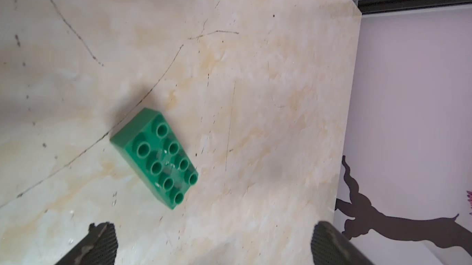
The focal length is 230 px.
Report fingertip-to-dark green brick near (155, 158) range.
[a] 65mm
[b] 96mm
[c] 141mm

a

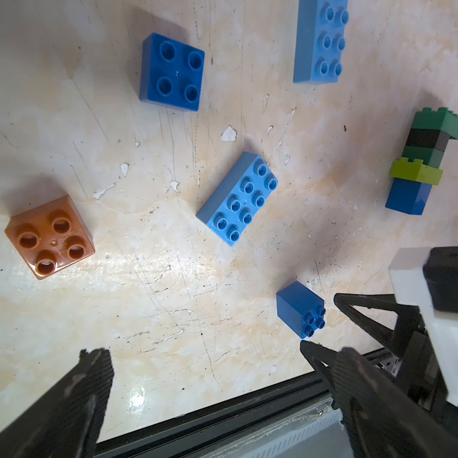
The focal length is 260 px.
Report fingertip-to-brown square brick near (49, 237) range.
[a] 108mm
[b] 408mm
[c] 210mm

a

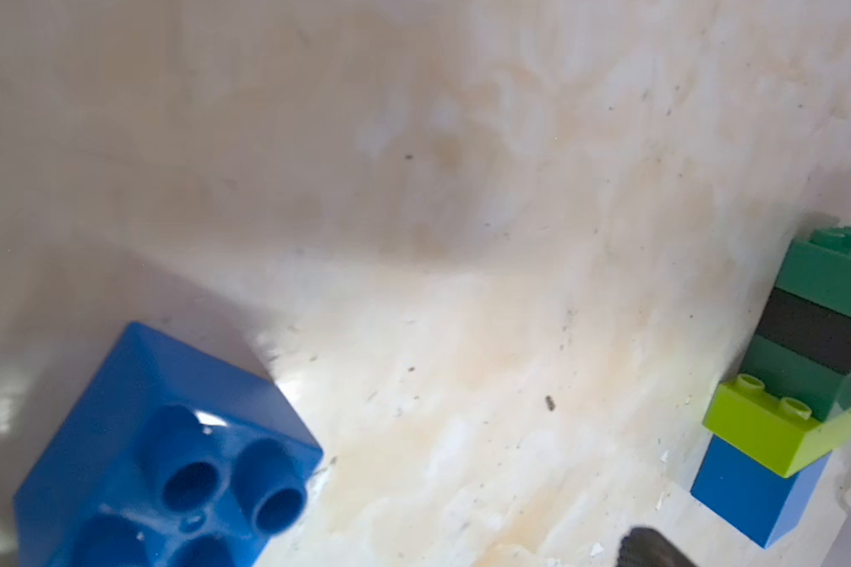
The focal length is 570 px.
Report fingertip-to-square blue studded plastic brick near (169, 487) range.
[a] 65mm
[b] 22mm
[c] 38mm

c

